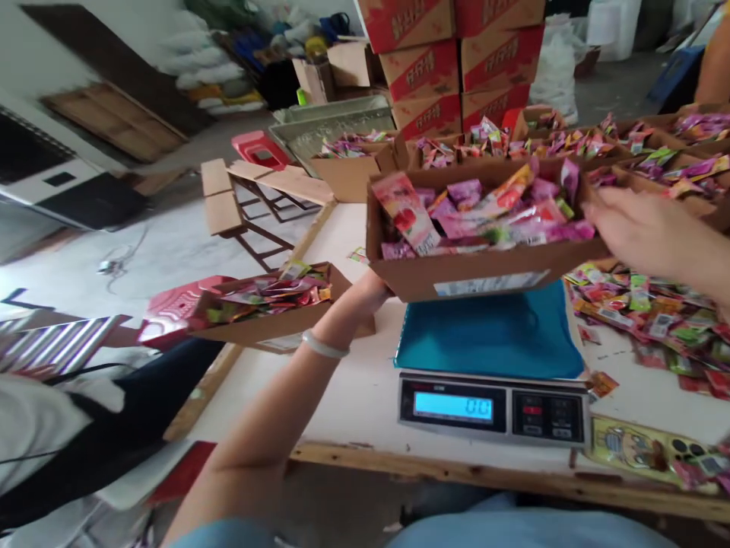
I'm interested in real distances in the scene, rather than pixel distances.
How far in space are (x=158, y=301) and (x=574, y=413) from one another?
4.467 ft

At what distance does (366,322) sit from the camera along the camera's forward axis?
500 millimetres

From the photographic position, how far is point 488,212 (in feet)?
0.660

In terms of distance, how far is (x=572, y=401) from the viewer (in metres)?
0.267

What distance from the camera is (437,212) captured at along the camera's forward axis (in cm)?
22.4

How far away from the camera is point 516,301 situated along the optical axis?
0.393m

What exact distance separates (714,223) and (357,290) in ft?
1.808

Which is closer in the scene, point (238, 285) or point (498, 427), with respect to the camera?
point (498, 427)

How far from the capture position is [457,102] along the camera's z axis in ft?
5.023

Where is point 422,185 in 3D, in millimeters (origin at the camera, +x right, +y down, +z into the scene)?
(59, -121, 242)

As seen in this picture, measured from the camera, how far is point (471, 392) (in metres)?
0.329

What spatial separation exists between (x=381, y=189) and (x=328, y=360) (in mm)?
248

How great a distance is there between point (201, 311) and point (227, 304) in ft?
0.116

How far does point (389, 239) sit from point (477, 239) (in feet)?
0.256

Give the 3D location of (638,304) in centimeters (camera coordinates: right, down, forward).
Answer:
(50.8, 7.9, 33.9)

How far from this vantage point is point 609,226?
0.135 meters

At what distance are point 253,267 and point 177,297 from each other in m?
0.800

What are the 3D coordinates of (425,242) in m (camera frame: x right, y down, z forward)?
(0.055, -0.038, 0.215)

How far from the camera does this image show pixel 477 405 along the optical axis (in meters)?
0.325
